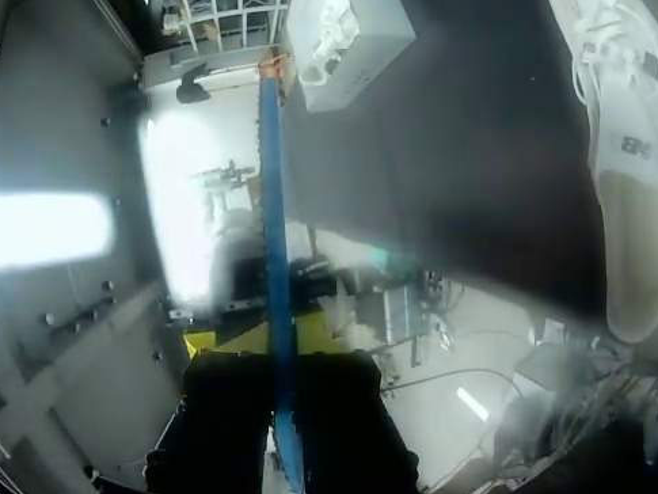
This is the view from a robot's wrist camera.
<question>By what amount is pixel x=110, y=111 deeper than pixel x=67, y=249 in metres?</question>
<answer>0.89 metres, approximately.</answer>
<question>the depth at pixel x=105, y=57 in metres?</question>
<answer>Around 2.54 metres.</answer>
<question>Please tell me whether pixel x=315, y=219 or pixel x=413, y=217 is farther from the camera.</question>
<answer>Pixel x=315, y=219 is the more distant one.</answer>
